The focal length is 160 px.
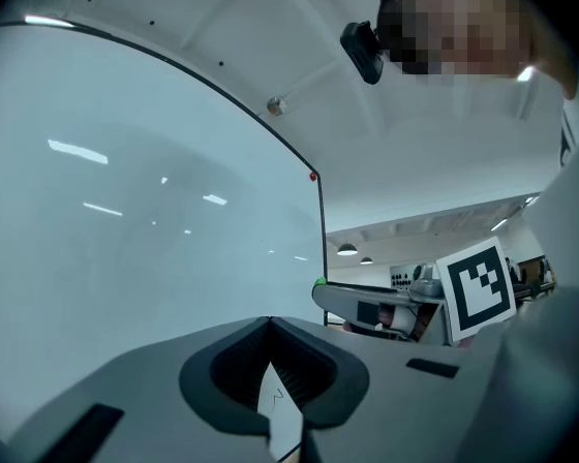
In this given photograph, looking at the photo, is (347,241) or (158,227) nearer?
(158,227)

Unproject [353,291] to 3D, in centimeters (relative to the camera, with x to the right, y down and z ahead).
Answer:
(6.5, 6.0, 14.6)

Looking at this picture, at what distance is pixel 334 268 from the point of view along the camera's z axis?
647.2cm

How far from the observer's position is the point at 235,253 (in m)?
0.221

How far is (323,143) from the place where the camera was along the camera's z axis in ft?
8.282

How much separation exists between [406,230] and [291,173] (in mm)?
5978

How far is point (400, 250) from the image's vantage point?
5091 mm

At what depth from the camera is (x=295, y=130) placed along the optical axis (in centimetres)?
229.7

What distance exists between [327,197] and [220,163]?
2.655 metres

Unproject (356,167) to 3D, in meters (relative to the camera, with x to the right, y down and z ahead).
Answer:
(1.140, -1.082, 2.494)

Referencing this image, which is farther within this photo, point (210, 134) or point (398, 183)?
point (398, 183)

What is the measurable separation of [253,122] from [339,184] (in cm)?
255.2

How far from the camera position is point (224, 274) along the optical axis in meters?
0.200

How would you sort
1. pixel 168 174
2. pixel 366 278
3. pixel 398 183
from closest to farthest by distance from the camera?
pixel 168 174 < pixel 398 183 < pixel 366 278

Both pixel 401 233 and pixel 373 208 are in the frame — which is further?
pixel 401 233

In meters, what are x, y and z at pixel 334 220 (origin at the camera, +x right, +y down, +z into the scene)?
(0.743, -0.182, 2.551)

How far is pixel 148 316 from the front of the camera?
112 mm

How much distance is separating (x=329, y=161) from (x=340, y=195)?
0.762 m

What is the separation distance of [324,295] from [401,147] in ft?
9.769

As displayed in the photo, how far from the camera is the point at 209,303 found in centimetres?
17.2

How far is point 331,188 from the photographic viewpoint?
2.703 m

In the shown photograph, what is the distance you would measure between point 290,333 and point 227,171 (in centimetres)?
25.0

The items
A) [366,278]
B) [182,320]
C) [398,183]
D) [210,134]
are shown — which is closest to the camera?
[182,320]
